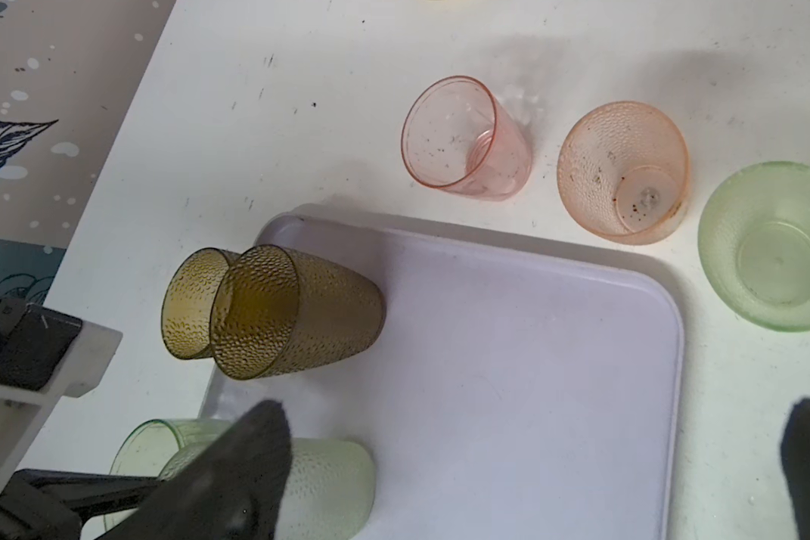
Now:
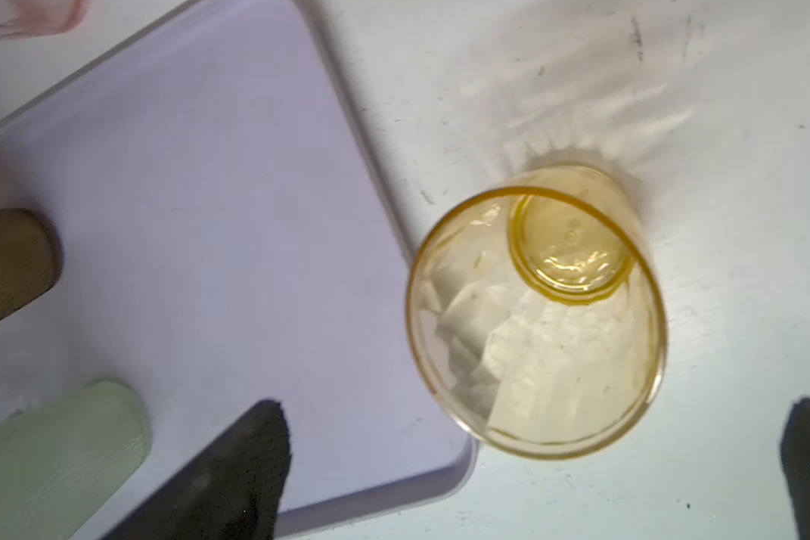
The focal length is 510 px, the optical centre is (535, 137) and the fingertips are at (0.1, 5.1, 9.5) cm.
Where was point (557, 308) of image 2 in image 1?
out of view
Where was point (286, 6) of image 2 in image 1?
[672, 315]
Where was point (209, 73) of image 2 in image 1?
[571, 309]
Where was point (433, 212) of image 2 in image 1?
out of view
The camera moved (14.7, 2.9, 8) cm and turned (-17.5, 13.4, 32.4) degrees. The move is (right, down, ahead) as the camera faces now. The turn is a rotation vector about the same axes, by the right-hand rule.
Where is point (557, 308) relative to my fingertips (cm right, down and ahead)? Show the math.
In image 1: out of view, so can't triangulate
Estimated depth ≈ 24.4 cm
Right of the camera ≈ 1.0 cm
Down from the camera ≈ 7.7 cm
From the fingertips = (right, down, depth) − fingertips = (1.0, 7.7, 24.4) − (0.1, 5.1, 9.5) = (0.9, 2.6, 14.9) cm
Between the fingers? no
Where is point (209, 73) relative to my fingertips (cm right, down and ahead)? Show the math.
In image 1: (571, 309)
Lens distortion: small
Corrected for the turn = (571, 309) rotated by (17.5, -13.4, -32.4) degrees = (498, 143)
Shift in x = 498 − 209 = 289 px
Pixels from centre = 498 − 535 = -37 px
Depth = (focal length × move right − pixels from centre × move ahead) ÷ shift = (510 × 14.7 − (-37) × 8) ÷ 289 = (7497 − (-296)) ÷ 289 = 7793 ÷ 289 = 27.0 cm
Right of the camera ≈ -17.4 cm
Down from the camera ≈ -3.1 cm
From the fingertips = (right, down, depth) − fingertips = (-17.4, -3.1, 27.0) − (0.1, 5.1, 9.5) = (-17.5, -8.2, 17.5) cm
Between the fingers? no
